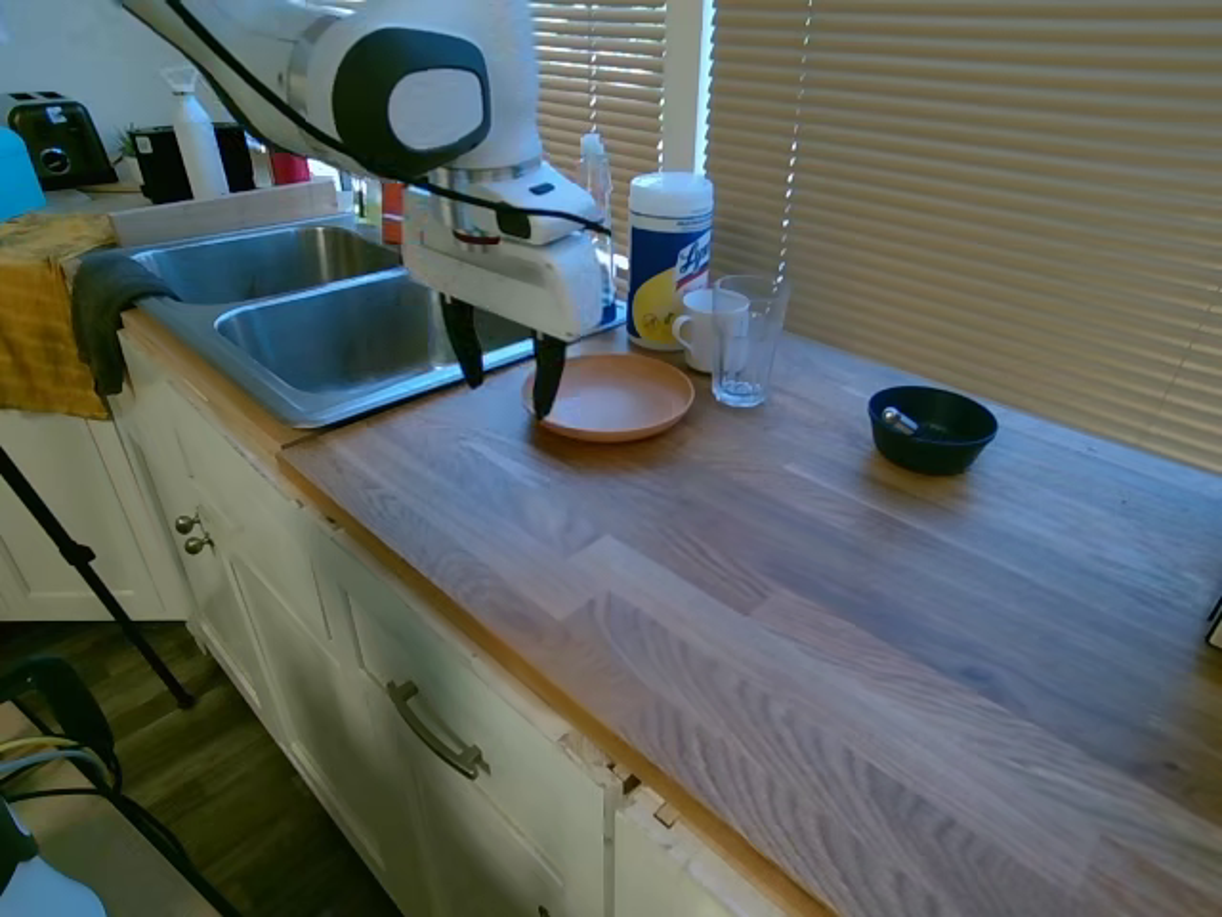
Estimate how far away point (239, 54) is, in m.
0.472
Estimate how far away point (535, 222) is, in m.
0.523
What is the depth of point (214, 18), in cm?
45.6
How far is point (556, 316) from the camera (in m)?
0.574
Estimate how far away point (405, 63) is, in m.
0.429
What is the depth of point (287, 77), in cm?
45.1
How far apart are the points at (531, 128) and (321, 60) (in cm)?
15.3
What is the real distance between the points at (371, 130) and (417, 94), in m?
0.035
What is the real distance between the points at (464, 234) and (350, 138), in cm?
14.2
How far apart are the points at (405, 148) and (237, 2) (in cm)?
14.4
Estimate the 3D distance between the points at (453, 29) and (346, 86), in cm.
8.3
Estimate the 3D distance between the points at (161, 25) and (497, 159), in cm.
20.8
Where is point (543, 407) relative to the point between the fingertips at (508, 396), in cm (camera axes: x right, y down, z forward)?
3.5, 1.3, -3.4
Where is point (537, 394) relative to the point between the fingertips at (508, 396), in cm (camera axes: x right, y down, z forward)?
3.1, 0.2, -4.6
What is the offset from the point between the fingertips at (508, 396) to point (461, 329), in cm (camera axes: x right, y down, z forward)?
-3.9, -5.8, -2.3
